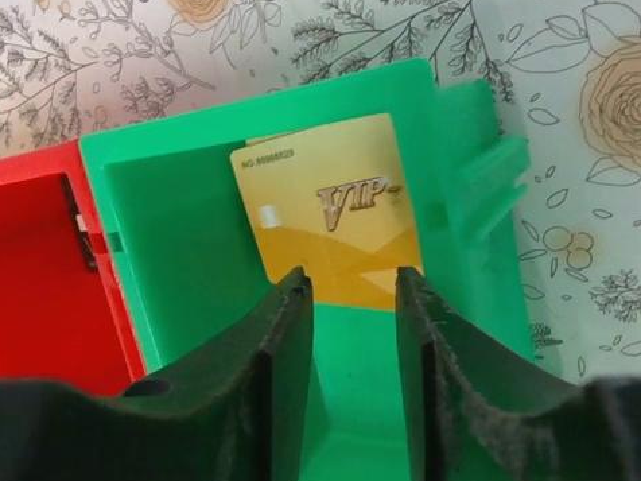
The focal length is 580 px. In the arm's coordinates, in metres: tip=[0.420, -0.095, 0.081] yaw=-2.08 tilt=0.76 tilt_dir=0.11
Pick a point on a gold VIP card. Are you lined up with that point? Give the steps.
Gold VIP card: pixel (331, 206)
Spot straight below the gripper: (457, 204)
Error right in the picture ≈ -0.035 m
Error up in the picture ≈ 0.002 m
Picture right, in the arm's axes = (cos(yaw), sin(yaw)) = (cos(-2.08), sin(-2.08)) = (-0.487, -0.873)
Picture up, in the arm's axes = (-sin(yaw), cos(yaw)) = (0.873, -0.487)
Move = error right × picture right + error up × picture up = -0.035 × (-0.487, -0.873) + 0.002 × (0.873, -0.487) = (0.019, 0.030) m
Target = tip + move = (0.420, -0.095) + (0.019, 0.030) = (0.439, -0.065) m
Length of the move = √(0.019² + 0.030²) = 0.036 m
Lined up (within 0.02 m)? 0.036 ≥ 0.02, so no
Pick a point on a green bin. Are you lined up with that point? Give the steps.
Green bin: pixel (171, 213)
Spot straight below the gripper: (457, 204)
Error right in the picture ≈ -0.080 m
Error up in the picture ≈ 0.002 m
Picture right, in the arm's axes = (cos(yaw), sin(yaw)) = (cos(-2.08), sin(-2.08)) = (-0.487, -0.873)
Picture up, in the arm's axes = (-sin(yaw), cos(yaw)) = (0.873, -0.487)
Move = error right × picture right + error up × picture up = -0.080 × (-0.487, -0.873) + 0.002 × (0.873, -0.487) = (0.041, 0.069) m
Target = tip + move = (0.420, -0.095) + (0.041, 0.069) = (0.461, -0.026) m
Length of the move = √(0.041² + 0.069²) = 0.080 m
Lined up (within 0.02 m)? 0.080 ≥ 0.02, so no
